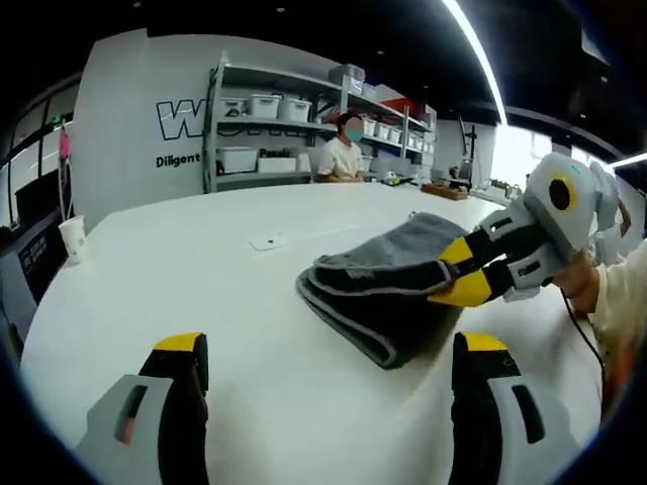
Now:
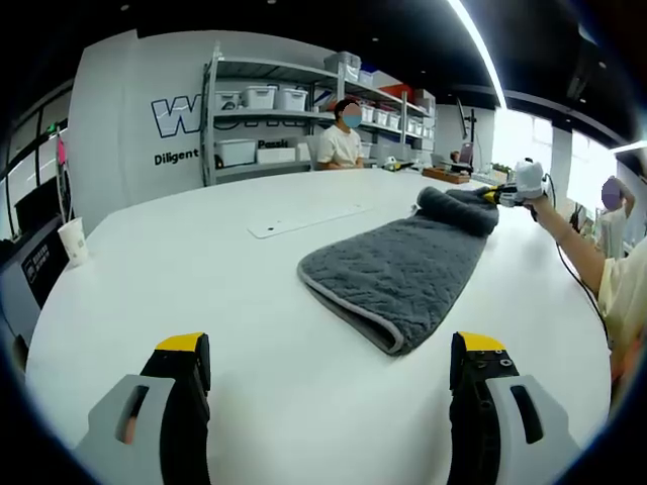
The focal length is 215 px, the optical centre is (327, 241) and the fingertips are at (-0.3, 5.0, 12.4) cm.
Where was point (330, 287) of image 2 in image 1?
[328, 302]
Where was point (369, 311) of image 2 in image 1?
[365, 326]
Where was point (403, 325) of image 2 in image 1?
[397, 341]
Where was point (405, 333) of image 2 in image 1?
[399, 348]
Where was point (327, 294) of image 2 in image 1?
[324, 308]
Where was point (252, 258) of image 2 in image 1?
[252, 269]
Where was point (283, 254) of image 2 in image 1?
[282, 267]
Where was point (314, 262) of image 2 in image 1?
[313, 276]
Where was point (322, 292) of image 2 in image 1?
[320, 306]
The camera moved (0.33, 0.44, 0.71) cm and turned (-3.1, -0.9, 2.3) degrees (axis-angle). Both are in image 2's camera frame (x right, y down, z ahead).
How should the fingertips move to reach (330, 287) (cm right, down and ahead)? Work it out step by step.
In image 1: (328, 302)
Lens distortion: small
With the camera's turn undone = (328, 302) rotated by (3.1, 0.9, -2.3) degrees = (334, 289)
Shift in x = 334 - 330 = 4 px, too small to triangulate
Depth by eye ≈ 20.5 cm
Right of the camera = (x - centre x) · depth / focal length = (330 - 327) · 20.5 / 215 = 0.3 cm
Down from the camera = (y - centre y) · depth / focal length = (287 - 241) · 20.5 / 215 = 4.4 cm
Offset = (right, down, depth) - fingertips = (0.3, 4.4, 20.5) - (-0.3, 5.0, 12.4) = (0.6, -0.6, 8.1) cm
Between the fingers? no
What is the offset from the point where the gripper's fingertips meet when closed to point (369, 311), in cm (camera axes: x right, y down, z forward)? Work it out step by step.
In image 1: (365, 326)
Lens distortion: small
With the camera's turn undone = (365, 326) rotated by (3.1, 0.9, -2.3) degrees = (371, 311)
Shift in x = 371 - 369 = 2 px, too small to triangulate
Depth by eye ≈ 16.8 cm
Right of the camera ≈ 3.4 cm
Down from the camera ≈ 5.7 cm
Offset = (right, down, depth) - fingertips = (3.4, 5.7, 16.8) - (-0.3, 5.0, 12.4) = (3.7, 0.7, 4.4) cm
Between the fingers? no
